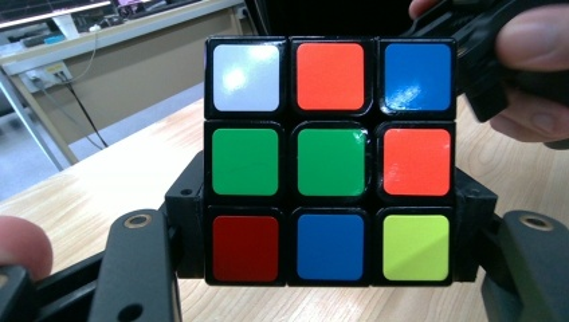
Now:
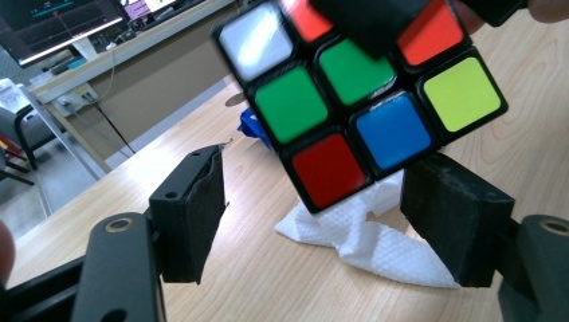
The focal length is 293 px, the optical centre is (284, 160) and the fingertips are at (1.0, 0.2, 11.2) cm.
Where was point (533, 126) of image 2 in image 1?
[504, 169]
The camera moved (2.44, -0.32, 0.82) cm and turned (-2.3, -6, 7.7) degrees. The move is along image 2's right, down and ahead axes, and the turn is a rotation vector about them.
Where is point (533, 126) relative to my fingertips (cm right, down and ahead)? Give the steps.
Match in image 1: (504, 169)
Lens distortion: small
Without the rotation = (504, 169) rotated by (2.3, 6, -7.7) degrees = (555, 123)
Parallax in x = 555 - 533 = 22 px
Pixels from centre = 555 - 284 = 271 px
Depth = (focal length * move right - pixels from centre * move ahead) / parallax = (293 * 2.44 - 271 * 0.82) / 22 = (714.92 - 222.22) / 22 = 492.7 / 22 = 22.4 cm
Right of the camera ≈ 19.3 cm
Down from the camera ≈ -2.7 cm
From the fingertips = (right, down, depth) - fingertips = (19.3, -2.7, 22.4) - (1.0, 0.2, 11.2) = (18.3, -2.9, 11.2) cm
Between the fingers? no
